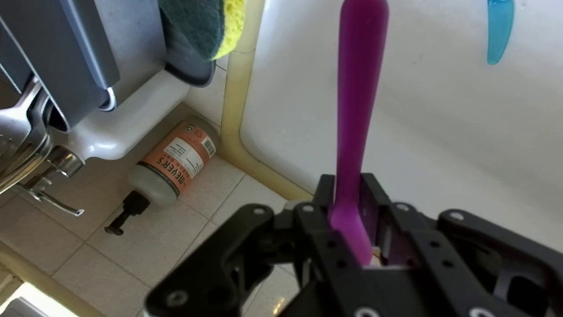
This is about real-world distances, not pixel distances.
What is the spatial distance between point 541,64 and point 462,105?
94mm

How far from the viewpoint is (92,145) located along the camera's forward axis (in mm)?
318

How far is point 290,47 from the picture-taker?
1.313ft

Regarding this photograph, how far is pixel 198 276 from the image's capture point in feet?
0.294

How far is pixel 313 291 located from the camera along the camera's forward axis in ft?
0.285

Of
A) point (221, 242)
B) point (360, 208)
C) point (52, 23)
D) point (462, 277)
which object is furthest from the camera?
point (52, 23)

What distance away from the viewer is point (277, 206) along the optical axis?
0.481 m

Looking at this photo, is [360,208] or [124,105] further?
[124,105]

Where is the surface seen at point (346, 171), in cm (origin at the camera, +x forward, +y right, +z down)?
(15.2, 3.0, 0.6)

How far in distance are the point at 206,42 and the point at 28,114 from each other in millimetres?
158

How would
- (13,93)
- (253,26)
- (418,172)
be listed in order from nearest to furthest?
1. (13,93)
2. (253,26)
3. (418,172)

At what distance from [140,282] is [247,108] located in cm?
24.9

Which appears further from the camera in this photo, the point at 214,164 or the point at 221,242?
the point at 214,164

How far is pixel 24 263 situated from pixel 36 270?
0.017m

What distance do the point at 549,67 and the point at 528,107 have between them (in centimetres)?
5.6

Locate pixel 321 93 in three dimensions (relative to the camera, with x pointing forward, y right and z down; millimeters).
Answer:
(526, 62, -108)

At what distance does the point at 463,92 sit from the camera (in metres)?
0.419

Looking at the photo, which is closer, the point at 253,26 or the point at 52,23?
the point at 52,23

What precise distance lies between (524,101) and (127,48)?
0.433m

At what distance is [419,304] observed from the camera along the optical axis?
3.24 inches

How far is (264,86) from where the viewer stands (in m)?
0.403

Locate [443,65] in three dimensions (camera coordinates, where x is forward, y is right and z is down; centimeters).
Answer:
(40.8, 20.1, -11.8)

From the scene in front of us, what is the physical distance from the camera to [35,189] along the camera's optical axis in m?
0.291
